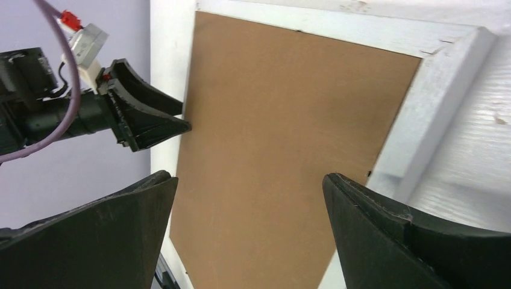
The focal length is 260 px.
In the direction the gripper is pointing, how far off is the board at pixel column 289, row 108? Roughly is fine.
9cm.
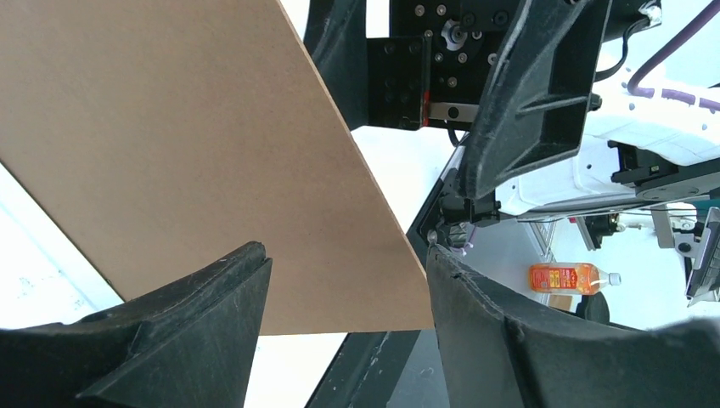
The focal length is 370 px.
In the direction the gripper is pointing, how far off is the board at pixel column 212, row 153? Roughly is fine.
5cm.
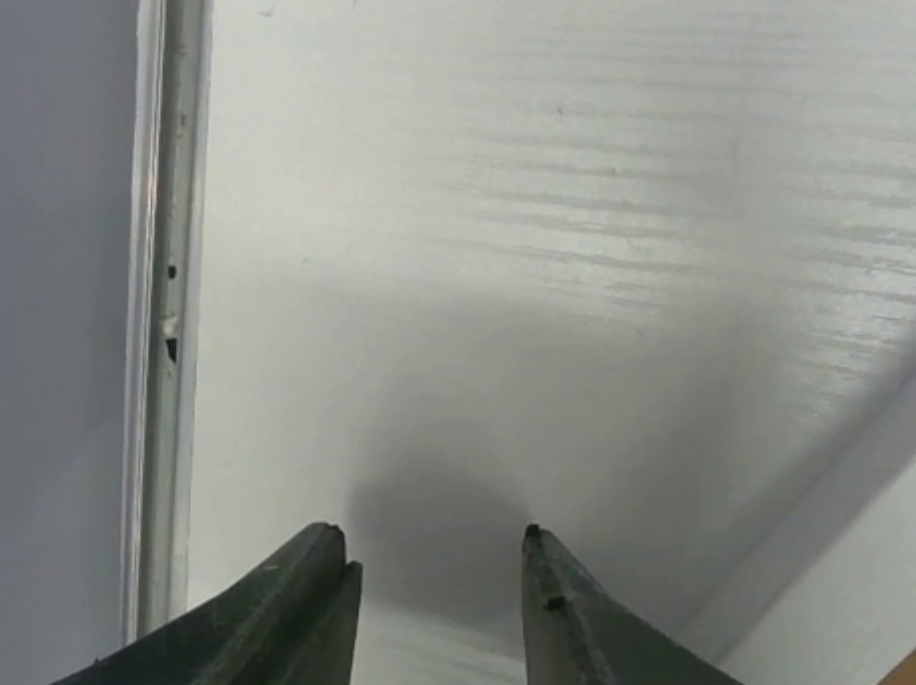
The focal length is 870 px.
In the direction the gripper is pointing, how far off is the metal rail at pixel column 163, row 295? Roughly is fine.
4cm.
